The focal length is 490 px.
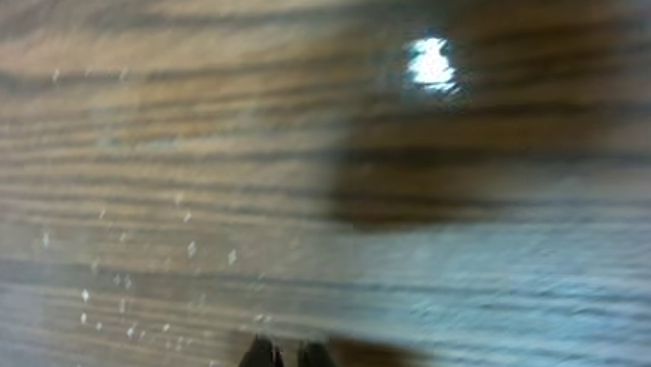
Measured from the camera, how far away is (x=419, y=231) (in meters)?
0.112

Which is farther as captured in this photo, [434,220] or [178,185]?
[178,185]

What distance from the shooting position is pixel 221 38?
111mm

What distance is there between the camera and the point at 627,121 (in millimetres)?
91

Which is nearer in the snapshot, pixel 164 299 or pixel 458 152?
pixel 458 152

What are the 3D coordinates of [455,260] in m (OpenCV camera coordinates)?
(0.029, 0.018, 0.112)

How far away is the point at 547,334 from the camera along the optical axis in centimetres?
11.0

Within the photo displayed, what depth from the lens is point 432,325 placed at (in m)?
0.119

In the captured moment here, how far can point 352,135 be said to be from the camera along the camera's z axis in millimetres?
109

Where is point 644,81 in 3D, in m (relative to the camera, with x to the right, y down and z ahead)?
(0.056, -0.018, 0.088)

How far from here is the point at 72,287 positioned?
16.2 centimetres

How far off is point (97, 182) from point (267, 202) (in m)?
0.056

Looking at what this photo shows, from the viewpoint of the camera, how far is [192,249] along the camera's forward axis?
0.137 metres

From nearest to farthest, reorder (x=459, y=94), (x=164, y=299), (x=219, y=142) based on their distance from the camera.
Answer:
1. (x=459, y=94)
2. (x=219, y=142)
3. (x=164, y=299)

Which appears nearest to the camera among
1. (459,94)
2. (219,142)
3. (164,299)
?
(459,94)

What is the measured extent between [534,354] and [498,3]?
7.8 cm

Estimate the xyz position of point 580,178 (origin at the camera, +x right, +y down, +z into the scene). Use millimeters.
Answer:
(50, -1, 97)

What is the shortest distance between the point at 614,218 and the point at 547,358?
0.037 meters

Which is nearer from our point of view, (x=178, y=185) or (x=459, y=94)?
(x=459, y=94)

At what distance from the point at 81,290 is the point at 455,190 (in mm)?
129

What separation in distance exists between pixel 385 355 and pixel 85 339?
112 millimetres

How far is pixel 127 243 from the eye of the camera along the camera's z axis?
0.475ft
